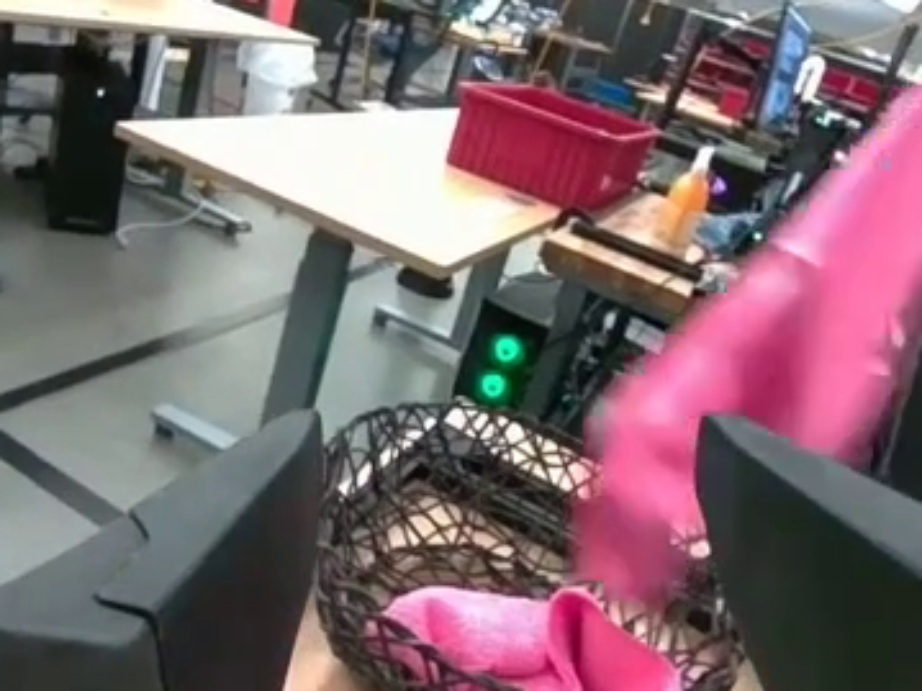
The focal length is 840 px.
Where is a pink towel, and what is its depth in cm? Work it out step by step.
Position in the image: (550, 648)
Opposite edges: (413, 631), (663, 656)
Apparent span = sqrt((663 - 413)^2 + (656 - 631)^2) = 251 px
Physical span: about 15.7 cm
Depth = focal length * physical span / apparent span = 840 * 15.7 / 251 = 52.5 cm
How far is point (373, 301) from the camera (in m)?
3.343
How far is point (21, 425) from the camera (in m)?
2.055
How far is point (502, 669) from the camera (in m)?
0.501
